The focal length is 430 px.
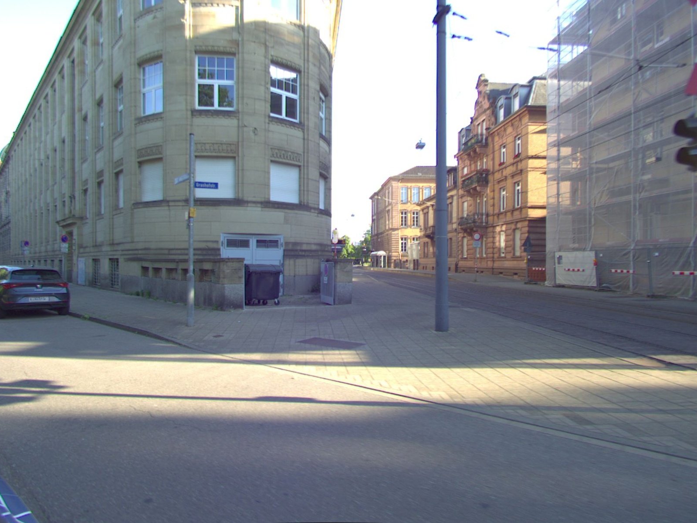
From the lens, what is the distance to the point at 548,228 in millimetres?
26384

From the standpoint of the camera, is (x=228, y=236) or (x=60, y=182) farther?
(x=60, y=182)

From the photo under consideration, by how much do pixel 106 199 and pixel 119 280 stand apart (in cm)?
458

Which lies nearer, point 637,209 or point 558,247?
point 637,209

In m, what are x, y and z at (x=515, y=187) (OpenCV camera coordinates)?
(13.04, -5.61, 34.52)

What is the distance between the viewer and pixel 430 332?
9.33m

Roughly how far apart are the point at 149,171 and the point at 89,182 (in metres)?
8.01

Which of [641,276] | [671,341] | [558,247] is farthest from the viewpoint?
[558,247]

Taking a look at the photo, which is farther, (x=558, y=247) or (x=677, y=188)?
(x=558, y=247)

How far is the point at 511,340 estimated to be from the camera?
846cm

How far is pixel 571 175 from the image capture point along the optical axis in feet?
80.6

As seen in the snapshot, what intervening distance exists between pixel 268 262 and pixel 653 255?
58.2ft

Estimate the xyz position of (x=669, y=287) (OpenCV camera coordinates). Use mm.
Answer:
(14143, 1126, 19785)

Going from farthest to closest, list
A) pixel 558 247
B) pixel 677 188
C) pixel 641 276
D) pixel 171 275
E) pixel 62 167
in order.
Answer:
1. pixel 62 167
2. pixel 558 247
3. pixel 641 276
4. pixel 677 188
5. pixel 171 275

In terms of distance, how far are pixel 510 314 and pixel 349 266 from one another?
5.00 metres

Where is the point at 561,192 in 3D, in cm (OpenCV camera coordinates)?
(1206, -382, 2518)

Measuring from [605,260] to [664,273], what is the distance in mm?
2406

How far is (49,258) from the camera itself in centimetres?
3388

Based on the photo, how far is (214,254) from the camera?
17629mm

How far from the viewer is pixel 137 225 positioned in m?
18.5

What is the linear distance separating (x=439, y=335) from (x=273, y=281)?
7718mm

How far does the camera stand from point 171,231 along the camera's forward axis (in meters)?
17.7

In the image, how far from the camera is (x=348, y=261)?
554 inches
